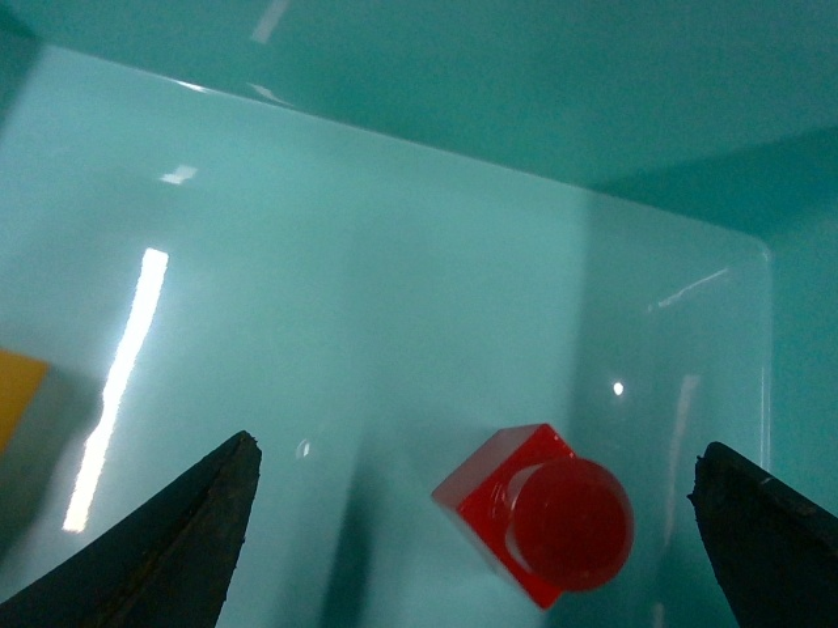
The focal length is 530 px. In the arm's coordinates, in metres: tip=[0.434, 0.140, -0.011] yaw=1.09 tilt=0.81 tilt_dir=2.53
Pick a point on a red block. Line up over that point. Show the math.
Red block: pixel (544, 517)
Spot straight below the gripper: (430, 457)
Gap right in the image: about 0.015 m
Gap up in the image: about -0.014 m
Image right, in the arm's axes = (cos(yaw), sin(yaw)) = (cos(1.09), sin(1.09)) = (0.462, 0.887)
Image up, in the arm's axes = (-sin(yaw), cos(yaw)) = (-0.887, 0.462)
Move = gap right * image right + gap up * image up = 0.015 * (0.462, 0.887) + (-0.014) * (-0.887, 0.462) = (0.019, 0.007) m
Target = tip + move = (0.434, 0.140) + (0.019, 0.007) = (0.453, 0.147) m
Length of the move = sqrt(0.019^2 + 0.007^2) = 0.02025 m
Lined up before the move (within 0.02 m)? 0.02025 >= 0.02, so no
